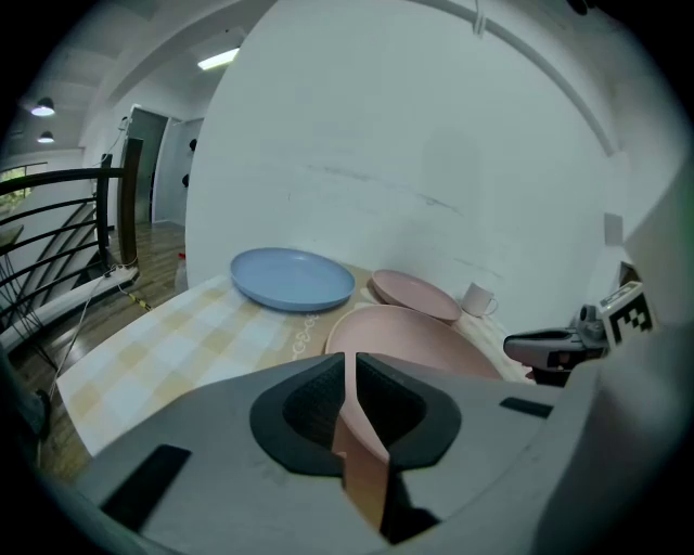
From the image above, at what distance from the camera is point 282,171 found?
46.8 centimetres

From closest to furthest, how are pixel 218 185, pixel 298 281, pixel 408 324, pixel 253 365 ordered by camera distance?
1. pixel 253 365
2. pixel 408 324
3. pixel 298 281
4. pixel 218 185

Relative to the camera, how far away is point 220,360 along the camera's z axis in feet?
0.429

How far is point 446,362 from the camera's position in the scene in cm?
21.8

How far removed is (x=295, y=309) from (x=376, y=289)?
0.635 feet

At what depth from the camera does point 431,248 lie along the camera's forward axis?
20.10 inches

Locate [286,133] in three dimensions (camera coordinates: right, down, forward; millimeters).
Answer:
(-213, -474, 423)

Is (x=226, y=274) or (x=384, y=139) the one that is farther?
(x=384, y=139)

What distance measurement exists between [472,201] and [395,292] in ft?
1.348

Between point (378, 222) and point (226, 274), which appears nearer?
point (226, 274)

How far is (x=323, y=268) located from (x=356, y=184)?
28.6cm

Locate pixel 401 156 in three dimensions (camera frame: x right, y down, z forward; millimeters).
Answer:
(158, -369, 428)

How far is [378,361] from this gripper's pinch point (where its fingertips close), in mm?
20

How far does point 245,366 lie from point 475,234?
682 mm

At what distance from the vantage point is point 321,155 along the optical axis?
445 millimetres

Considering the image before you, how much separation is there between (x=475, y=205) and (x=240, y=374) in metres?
0.704

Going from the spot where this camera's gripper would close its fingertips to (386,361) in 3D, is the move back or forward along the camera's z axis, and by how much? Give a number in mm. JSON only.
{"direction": "back", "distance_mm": 18}

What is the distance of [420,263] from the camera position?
1.737ft

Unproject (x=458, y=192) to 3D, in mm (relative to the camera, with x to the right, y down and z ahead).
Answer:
(350, -273, 444)

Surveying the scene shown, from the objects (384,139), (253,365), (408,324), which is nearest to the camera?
(253,365)

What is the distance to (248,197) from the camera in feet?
1.644

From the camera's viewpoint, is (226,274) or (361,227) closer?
(226,274)

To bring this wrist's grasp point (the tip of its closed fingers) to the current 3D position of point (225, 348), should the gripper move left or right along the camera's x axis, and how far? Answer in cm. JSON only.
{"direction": "left", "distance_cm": 14.6}

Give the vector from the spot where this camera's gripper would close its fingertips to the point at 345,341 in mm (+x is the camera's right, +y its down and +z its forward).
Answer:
(-15, 32, 92)

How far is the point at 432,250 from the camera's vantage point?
0.512 m

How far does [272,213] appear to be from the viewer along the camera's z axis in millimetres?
514

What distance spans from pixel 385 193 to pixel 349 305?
1.206 ft
